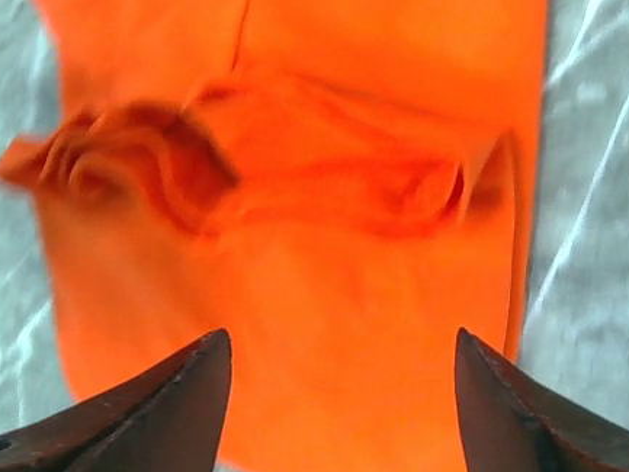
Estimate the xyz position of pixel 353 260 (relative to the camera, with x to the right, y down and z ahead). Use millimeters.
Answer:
(15, 9, 212)

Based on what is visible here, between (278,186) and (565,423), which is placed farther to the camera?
(278,186)

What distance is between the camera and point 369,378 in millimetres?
223

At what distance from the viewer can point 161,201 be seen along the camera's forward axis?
223 mm

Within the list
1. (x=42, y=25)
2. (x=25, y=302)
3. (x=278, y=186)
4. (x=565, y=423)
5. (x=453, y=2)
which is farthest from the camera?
(x=25, y=302)

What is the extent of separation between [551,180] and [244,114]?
0.367 feet

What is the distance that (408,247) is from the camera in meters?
0.203

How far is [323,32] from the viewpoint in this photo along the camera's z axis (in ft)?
0.660

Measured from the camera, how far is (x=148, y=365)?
270 mm

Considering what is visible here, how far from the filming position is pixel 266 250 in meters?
0.222

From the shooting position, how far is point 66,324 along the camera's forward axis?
0.296 m

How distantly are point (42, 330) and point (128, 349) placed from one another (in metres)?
0.098

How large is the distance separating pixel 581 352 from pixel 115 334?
20.8 cm

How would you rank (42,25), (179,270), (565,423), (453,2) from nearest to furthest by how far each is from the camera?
(565,423) < (453,2) < (179,270) < (42,25)

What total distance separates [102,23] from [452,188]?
16.3 centimetres

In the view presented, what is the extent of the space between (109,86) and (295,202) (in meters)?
0.099

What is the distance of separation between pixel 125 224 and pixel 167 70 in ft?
0.231

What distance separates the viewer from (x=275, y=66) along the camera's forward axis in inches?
8.25

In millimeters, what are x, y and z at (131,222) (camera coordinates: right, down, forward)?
(-79, -5, 255)

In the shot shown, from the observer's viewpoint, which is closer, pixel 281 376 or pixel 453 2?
pixel 453 2

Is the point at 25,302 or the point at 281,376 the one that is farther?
the point at 25,302

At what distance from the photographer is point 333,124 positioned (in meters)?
0.201

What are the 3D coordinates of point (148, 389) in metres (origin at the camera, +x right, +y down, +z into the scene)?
(-0.029, 0.027, 0.102)
